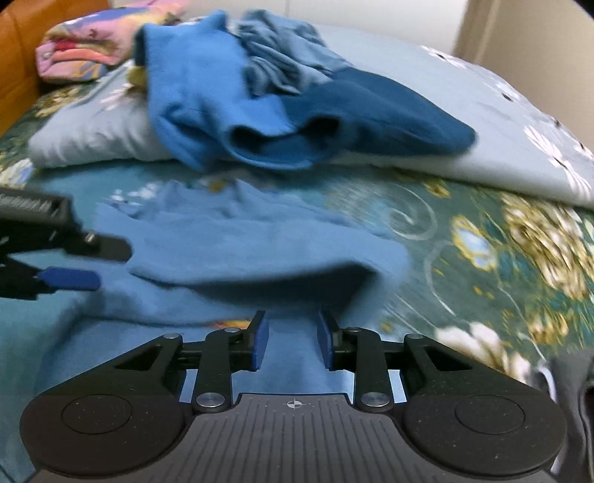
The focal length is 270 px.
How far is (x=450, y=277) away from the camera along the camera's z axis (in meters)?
0.280

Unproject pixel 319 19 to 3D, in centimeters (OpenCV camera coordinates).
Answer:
(14.2, -131.8, 114.3)

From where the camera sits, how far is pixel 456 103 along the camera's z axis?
0.457 m

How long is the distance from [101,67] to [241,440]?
3.507ft

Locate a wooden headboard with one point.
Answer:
[14,67]

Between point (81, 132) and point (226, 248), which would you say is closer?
point (226, 248)

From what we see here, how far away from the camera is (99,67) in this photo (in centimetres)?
59.3

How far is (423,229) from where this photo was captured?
1.045ft

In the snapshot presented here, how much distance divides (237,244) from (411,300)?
184mm

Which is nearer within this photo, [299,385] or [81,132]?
[299,385]

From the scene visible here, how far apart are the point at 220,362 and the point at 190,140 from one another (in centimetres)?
31.3

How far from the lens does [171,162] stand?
0.367 metres

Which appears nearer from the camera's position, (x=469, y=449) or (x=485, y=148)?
(x=469, y=449)

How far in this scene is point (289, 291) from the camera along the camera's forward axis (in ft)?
0.784

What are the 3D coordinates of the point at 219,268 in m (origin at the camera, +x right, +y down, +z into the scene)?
(-0.066, 0.012, 0.243)

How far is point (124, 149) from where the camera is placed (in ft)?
1.110

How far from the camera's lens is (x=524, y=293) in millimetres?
269

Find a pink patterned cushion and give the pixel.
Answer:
(92, 48)

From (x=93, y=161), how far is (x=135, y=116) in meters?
0.105

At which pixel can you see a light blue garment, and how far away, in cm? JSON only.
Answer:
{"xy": [237, 242], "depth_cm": 27.2}

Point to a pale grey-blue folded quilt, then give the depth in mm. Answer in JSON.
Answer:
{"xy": [495, 145], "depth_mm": 377}
